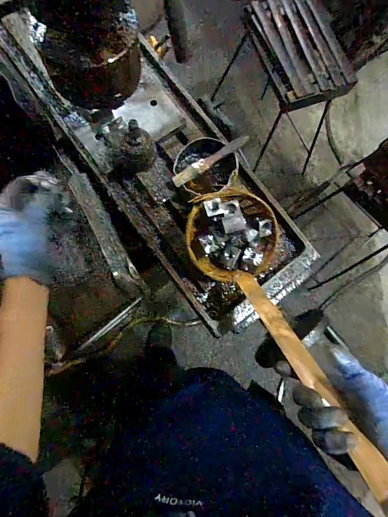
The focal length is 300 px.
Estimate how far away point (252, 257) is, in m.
0.44
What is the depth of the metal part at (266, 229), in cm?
45.8
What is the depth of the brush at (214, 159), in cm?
48.5
